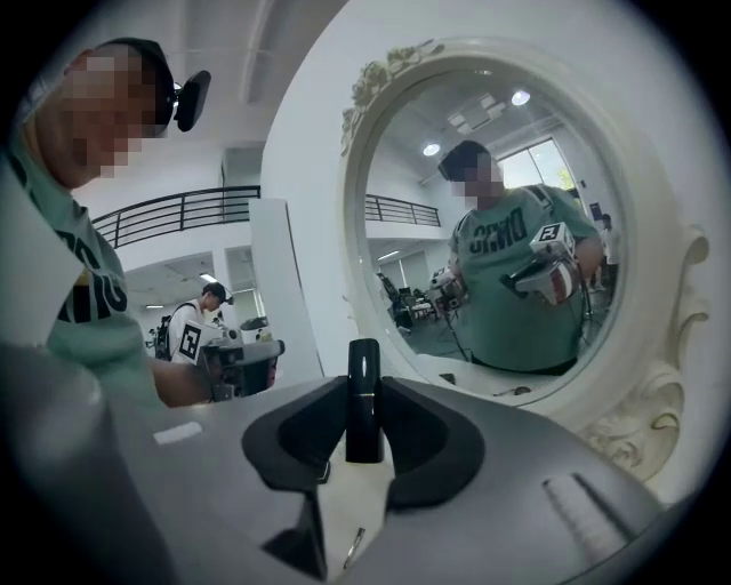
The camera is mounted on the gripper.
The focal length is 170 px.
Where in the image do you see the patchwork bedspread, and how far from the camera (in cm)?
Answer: I can't see the patchwork bedspread here.
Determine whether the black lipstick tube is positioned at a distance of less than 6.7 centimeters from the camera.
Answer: no
